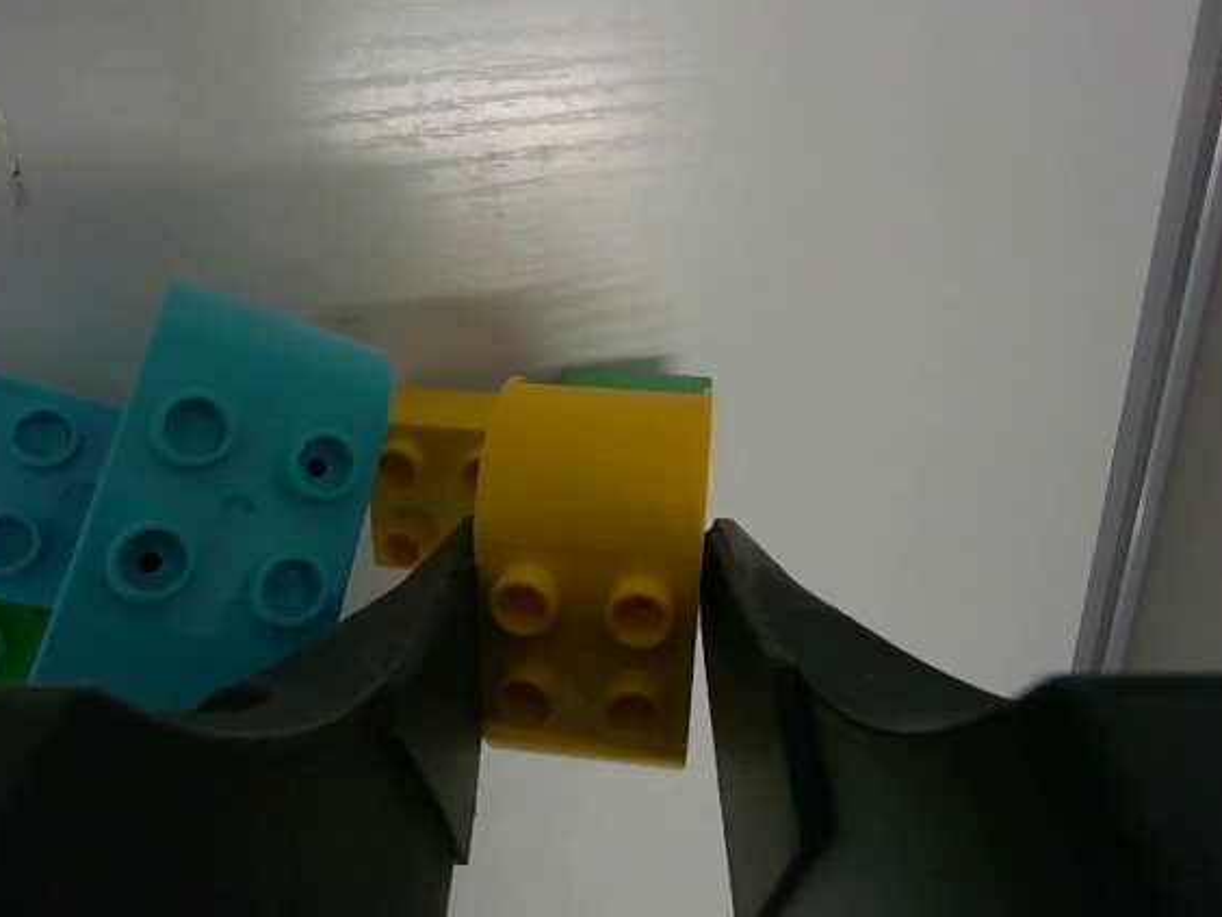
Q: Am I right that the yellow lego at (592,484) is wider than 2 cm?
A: Yes.
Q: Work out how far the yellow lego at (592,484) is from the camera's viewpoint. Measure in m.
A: It's about 0.120 m away.
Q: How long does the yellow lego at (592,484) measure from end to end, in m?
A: Around 0.054 m, longest side.
